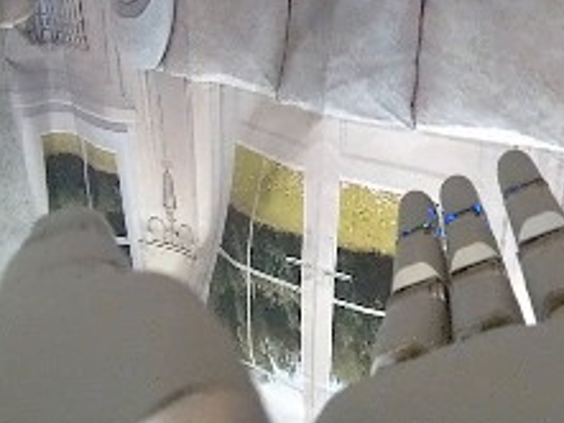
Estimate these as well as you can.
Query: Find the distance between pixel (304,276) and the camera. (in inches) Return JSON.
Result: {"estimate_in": 25.3}
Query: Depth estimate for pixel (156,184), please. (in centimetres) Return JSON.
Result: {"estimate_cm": 83.9}
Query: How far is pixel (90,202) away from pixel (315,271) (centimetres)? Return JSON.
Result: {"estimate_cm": 44.8}
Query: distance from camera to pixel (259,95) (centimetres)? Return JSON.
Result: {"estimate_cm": 68.1}
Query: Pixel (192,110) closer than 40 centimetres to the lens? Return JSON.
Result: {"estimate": false}
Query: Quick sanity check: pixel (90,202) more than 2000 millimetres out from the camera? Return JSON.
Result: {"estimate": false}
